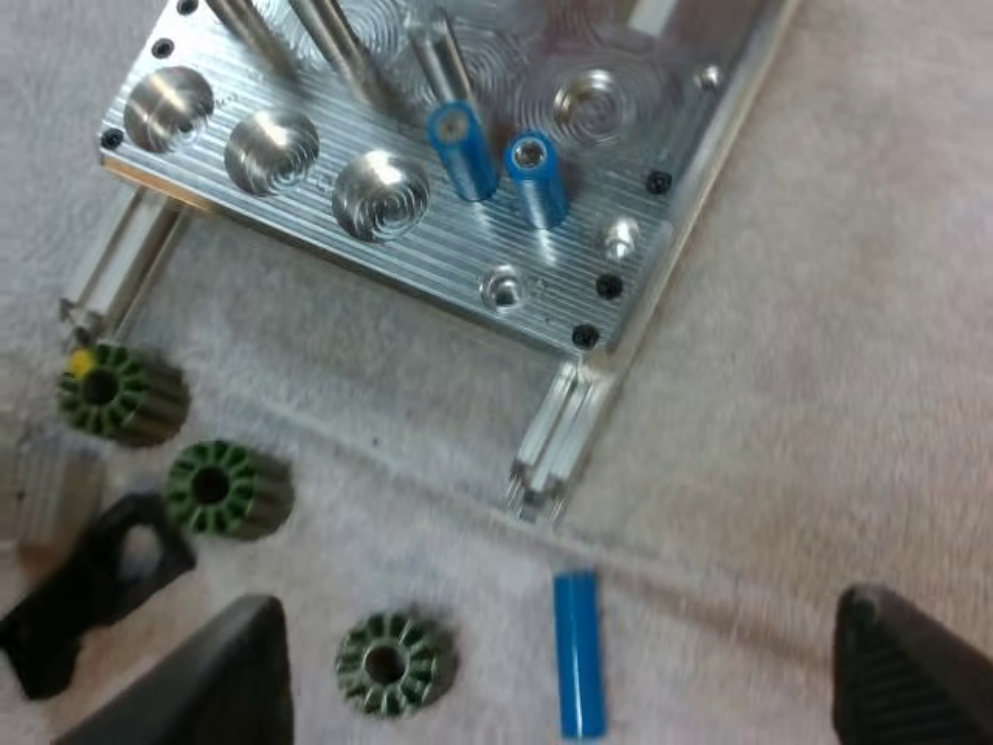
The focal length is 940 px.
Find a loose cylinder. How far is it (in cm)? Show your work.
Pixel: (577, 651)
Edge pixels: (556, 655), (600, 653)
Apparent span = √((600 - 556)² + (655 - 653)²) = 44 px
True span ≈ 1.8 cm
Depth = focal length · true span / apparent span = 940 · 1.8 / 44 = 38.5 cm
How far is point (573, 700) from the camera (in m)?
0.375
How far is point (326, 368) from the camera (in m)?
0.433
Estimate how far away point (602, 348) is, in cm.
35.8
